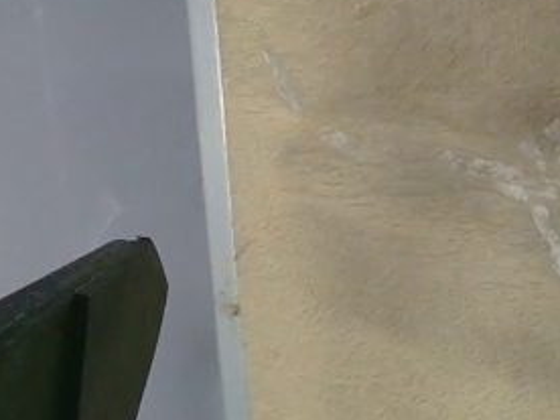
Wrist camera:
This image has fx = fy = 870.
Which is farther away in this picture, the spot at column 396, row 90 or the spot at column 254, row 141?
The spot at column 254, row 141 is the more distant one.
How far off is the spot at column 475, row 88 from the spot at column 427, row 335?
That's roughly 2.3 inches.
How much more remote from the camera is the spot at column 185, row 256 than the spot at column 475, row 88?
The gap is 4.7 inches.
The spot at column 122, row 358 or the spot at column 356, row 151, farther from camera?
The spot at column 356, row 151 is further.
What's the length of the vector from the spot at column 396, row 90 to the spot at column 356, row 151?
It comes to 0.7 inches.
